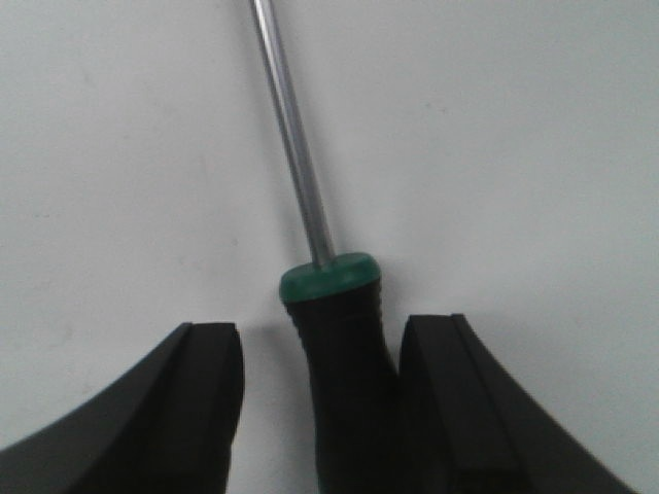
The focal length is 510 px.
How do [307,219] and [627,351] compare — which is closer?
[307,219]

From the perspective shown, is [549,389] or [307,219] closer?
[307,219]

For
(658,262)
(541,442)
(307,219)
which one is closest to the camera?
(541,442)

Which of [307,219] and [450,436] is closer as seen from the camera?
[450,436]

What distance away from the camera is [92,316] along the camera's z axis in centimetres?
14.5

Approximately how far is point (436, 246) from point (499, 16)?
6.4cm

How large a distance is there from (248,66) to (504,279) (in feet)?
0.30

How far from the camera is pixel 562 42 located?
0.452ft

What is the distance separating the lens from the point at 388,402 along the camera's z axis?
10.8 cm

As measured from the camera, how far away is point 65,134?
5.44 inches

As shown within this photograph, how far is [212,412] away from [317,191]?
60 millimetres

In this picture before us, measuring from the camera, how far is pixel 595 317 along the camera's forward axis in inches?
5.77

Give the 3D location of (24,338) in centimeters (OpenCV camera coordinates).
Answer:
(-8.4, 3.2, 14.5)

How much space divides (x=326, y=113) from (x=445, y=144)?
0.111ft

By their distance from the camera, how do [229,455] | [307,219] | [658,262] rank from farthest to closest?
[658,262] → [307,219] → [229,455]

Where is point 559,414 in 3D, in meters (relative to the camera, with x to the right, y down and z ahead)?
(0.071, 0.056, 0.150)

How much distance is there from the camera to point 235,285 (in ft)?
0.47

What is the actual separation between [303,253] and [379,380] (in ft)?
0.15

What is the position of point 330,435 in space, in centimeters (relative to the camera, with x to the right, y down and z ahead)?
(0.2, 4.4, 10.7)

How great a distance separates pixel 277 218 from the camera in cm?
14.2

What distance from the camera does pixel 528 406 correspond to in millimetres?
79

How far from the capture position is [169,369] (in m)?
0.09

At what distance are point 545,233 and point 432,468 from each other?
85 mm
